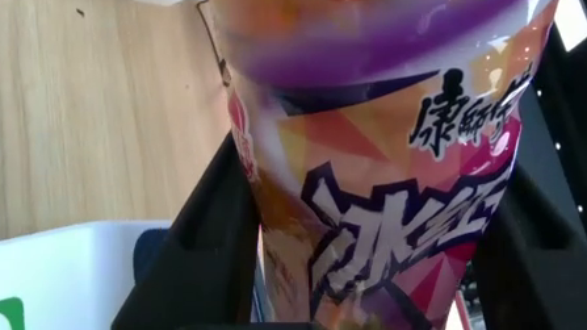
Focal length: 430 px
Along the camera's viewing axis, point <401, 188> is 7 centimetres out.
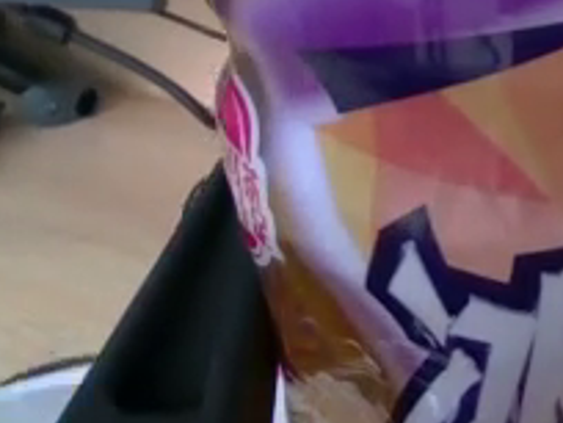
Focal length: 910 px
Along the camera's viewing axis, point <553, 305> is 7 centimetres out.
